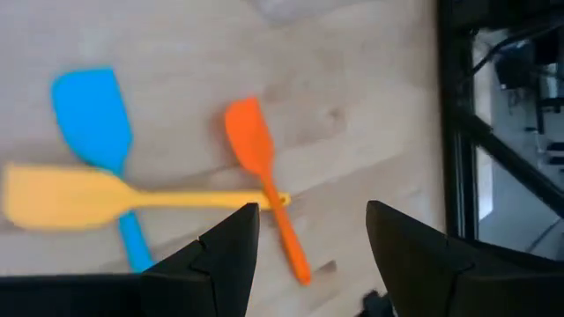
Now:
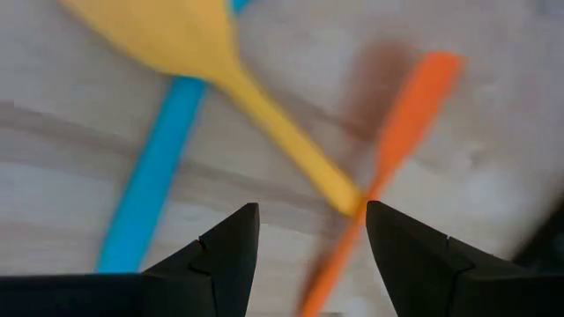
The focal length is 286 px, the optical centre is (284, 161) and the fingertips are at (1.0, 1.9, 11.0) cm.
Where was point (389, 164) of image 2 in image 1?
[261, 167]
